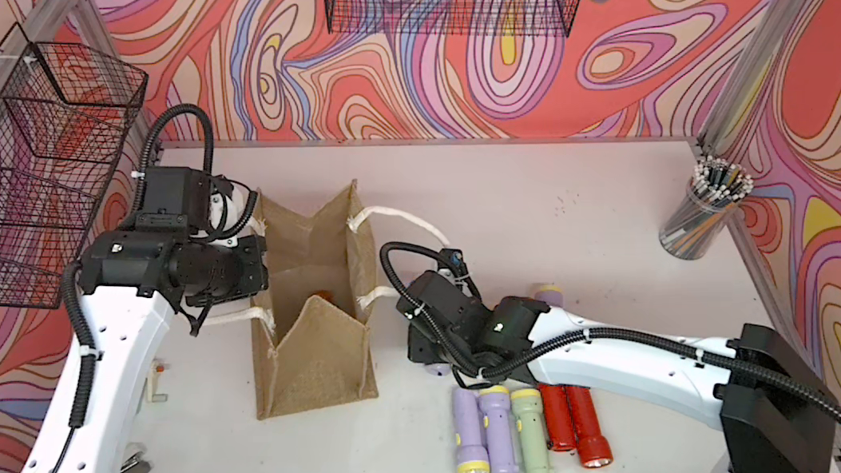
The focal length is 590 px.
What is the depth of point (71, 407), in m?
0.423
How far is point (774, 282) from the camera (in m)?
1.069
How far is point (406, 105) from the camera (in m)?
1.197
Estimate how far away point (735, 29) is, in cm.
107.0
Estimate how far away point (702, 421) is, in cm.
48.0
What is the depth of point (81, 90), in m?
0.997
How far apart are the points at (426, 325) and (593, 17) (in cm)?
68.5
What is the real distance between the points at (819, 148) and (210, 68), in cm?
106.5
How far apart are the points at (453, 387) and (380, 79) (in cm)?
59.9
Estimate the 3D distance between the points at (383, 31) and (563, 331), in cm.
69.5
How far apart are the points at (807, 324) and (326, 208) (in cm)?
81.9
